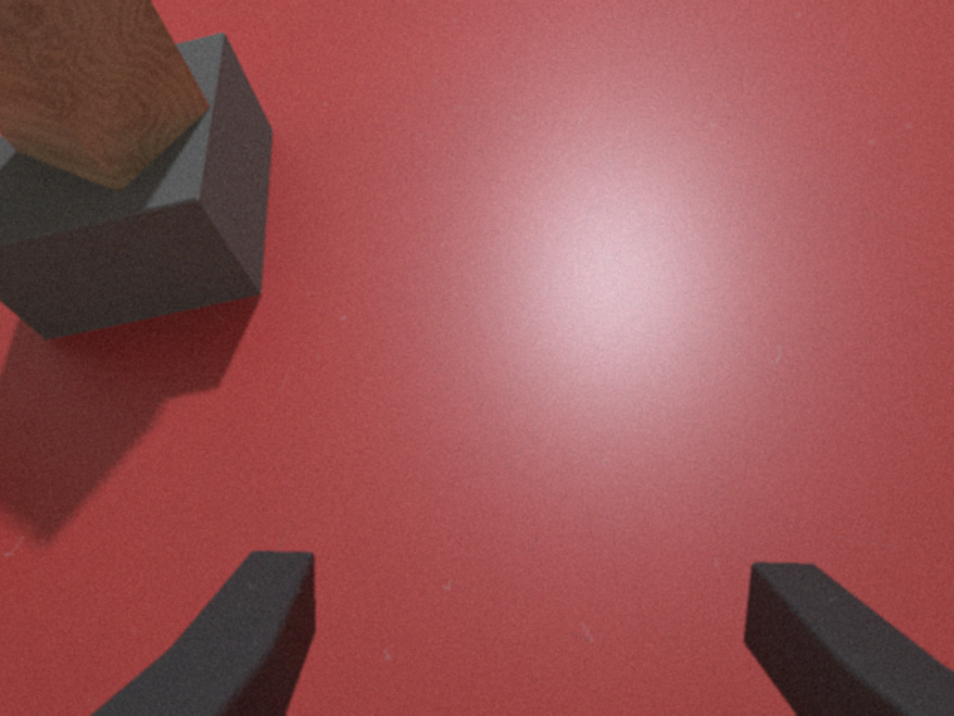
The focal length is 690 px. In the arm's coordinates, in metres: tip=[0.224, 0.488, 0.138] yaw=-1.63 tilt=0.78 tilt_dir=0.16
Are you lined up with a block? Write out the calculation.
Block: pixel (66, 76)
Going straight down, the gripper lands at: (563, 685)
Gap right in the picture ≈ -0.122 m
Gap up in the picture ≈ 0.141 m
Picture right, in the arm's axes = (cos(yaw), sin(yaw)) = (cos(-1.63), sin(-1.63)) = (-0.059, -0.998)
Picture up, in the arm's axes = (-sin(yaw), cos(yaw)) = (0.998, -0.059)
Move = gap right × picture right + gap up × picture up = -0.122 × (-0.059, -0.998) + 0.141 × (0.998, -0.059) = (0.148, 0.113) m
Target = tip + move = (0.224, 0.488) + (0.148, 0.113) = (0.372, 0.601) m
Length of the move = √(0.148² + 0.113²) = 0.186 m
Lined up (within 0.02 m)? 0.186 ≥ 0.02, so no
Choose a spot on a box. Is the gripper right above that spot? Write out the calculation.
Box: pixel (134, 233)
Going straight down, the gripper lands at: (563, 685)
Gap right in the picture ≈ -0.121 m
Gap up in the picture ≈ 0.123 m
Picture right, in the arm's axes = (cos(yaw), sin(yaw)) = (cos(-1.63), sin(-1.63)) = (-0.059, -0.998)
Picture up, in the arm's axes = (-sin(yaw), cos(yaw)) = (0.998, -0.059)
Move = gap right × picture right + gap up × picture up = -0.121 × (-0.059, -0.998) + 0.123 × (0.998, -0.059) = (0.130, 0.114) m
Target = tip + move = (0.224, 0.488) + (0.130, 0.114) = (0.354, 0.602) m
Length of the move = √(0.130² + 0.114²) = 0.173 m
Lined up (within 0.02 m)? 0.173 ≥ 0.02, so no
